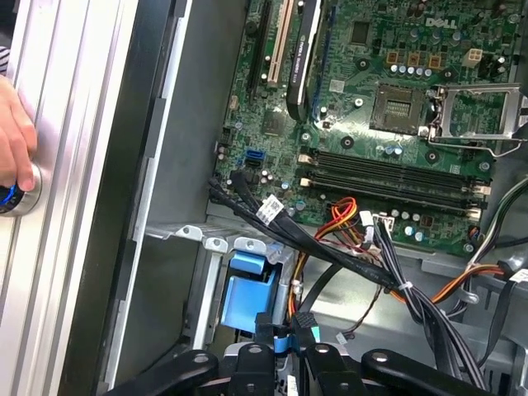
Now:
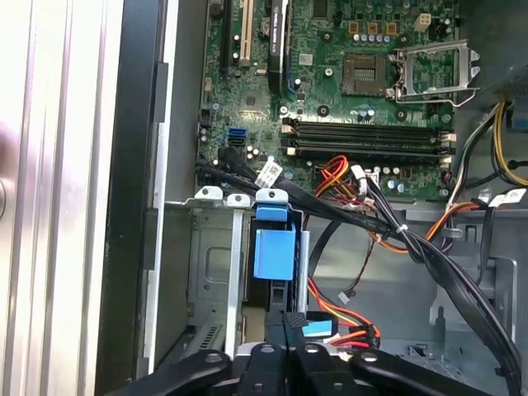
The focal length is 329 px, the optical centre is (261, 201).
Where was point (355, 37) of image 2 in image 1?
[393, 68]
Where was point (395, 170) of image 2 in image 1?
[415, 216]
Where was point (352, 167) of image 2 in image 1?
[361, 212]
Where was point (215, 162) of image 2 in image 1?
[229, 182]
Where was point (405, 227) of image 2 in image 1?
[409, 284]
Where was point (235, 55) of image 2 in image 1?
[263, 76]
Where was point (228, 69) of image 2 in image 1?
[255, 89]
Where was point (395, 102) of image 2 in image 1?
[427, 142]
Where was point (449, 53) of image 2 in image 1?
[499, 94]
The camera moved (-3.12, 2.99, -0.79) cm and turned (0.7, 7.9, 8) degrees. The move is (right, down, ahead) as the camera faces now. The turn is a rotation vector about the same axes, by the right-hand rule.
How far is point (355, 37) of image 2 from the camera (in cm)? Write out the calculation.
In image 1: (393, 68)
Lens distortion: small
Without the rotation = (393, 68) rotated by (-0.7, -7.9, -8) degrees = (324, 65)
Parallax in x = 324 - 355 = -31 px
Pixels from centre = 324 - 261 = 63 px
Depth = (focal length * move right - pixels from centre * move ahead) / parallax = (329 * (-3.12) - 63 * (-0.79)) / (-31) = (-1026.48 - (-49.77)) / (-31) = -976.71 / (-31) = 31.5 cm
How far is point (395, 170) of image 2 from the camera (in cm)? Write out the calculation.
In image 1: (415, 216)
Lens distortion: small
Without the rotation = (415, 216) rotated by (-0.7, -7.9, -8) degrees = (364, 202)
Parallax in y = 202 - 170 = 32 px
Pixels from centre = 202 - 201 = 1 px
Depth = (focal length * move down - pixels from centre * move ahead) / parallax = (329 * 2.99 - 1 * (-0.79)) / 32 = (983.71 - (-0.79)) / 32 = 984.5 / 32 = 30.8 cm
